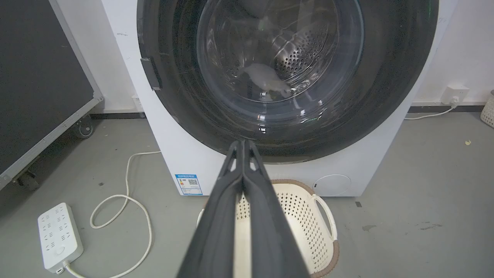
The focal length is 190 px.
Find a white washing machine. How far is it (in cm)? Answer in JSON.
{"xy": [292, 74], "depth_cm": 41.4}
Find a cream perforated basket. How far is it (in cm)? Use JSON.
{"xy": [316, 239], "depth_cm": 47.5}
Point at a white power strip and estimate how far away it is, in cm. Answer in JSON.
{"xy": [62, 249], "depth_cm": 53.2}
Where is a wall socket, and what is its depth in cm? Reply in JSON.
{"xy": [453, 88], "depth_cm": 90.9}
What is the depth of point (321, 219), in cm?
46.0
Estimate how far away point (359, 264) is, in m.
0.490
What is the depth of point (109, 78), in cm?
100.9
